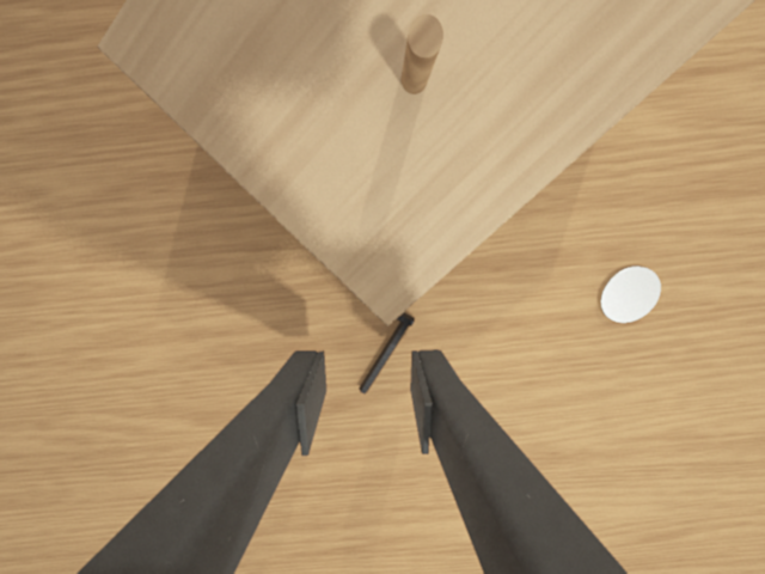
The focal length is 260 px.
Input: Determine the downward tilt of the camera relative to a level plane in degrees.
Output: about 74°
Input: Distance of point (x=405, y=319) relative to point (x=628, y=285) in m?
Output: about 0.098 m
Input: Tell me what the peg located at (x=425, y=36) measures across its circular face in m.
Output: about 0.006 m
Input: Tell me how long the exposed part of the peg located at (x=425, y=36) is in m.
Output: about 0.015 m
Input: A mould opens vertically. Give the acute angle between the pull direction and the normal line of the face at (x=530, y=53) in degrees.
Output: about 0°
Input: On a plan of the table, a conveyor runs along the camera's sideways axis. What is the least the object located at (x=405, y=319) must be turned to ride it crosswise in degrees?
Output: about 32°
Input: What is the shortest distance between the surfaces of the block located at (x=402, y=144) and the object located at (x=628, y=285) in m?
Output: about 0.064 m
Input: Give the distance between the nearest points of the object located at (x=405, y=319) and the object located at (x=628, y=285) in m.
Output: about 0.082 m
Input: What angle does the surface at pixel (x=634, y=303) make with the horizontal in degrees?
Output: about 0°
